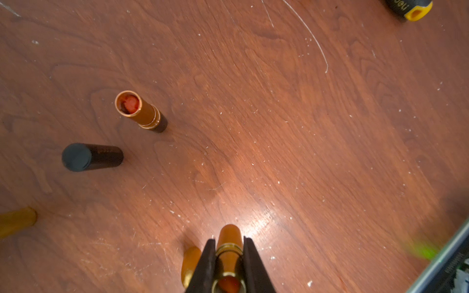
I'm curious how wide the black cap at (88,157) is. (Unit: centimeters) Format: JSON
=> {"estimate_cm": 1.9}
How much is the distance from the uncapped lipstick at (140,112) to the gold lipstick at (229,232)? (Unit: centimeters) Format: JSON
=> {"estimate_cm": 9.5}
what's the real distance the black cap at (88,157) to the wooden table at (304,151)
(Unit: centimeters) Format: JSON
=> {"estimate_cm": 20.9}
